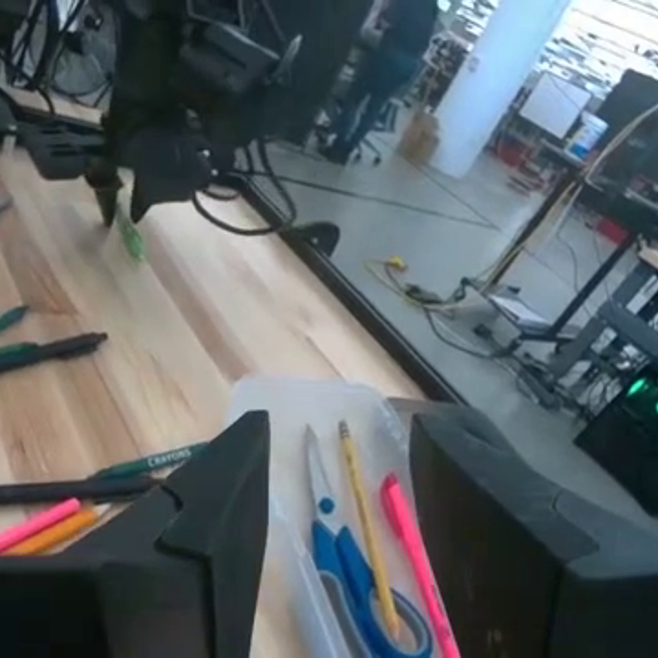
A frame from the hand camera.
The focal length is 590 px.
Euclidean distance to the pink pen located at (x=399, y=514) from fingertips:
0.32 metres
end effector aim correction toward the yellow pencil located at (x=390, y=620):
Right by 0.05 metres, down by 0.21 metres
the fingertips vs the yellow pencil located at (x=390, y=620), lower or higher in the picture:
Higher
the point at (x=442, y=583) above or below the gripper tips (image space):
Below
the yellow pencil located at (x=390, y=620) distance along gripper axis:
0.16 metres
